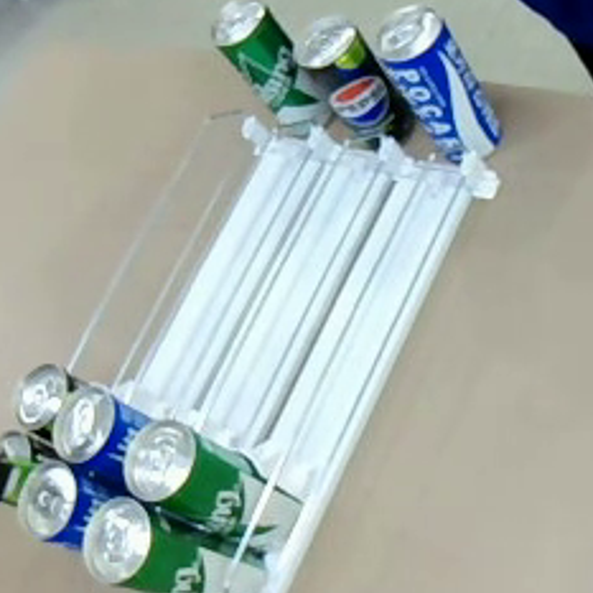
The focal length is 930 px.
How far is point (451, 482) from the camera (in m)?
0.610
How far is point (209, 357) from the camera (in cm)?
72.6
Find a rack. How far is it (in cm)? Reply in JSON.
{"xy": [258, 314], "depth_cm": 72.5}
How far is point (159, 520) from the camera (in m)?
0.529
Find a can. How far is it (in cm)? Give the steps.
Position in the image: (421, 54)
Opposite edges: (409, 102), (468, 67)
Apparent span = sqrt((468 - 409)^2 + (102 - 67)^2) = 69 px
Real span ≈ 5.0 cm
Depth = focal length * real span / apparent span = 930 * 5.0 / 69 = 67.4 cm
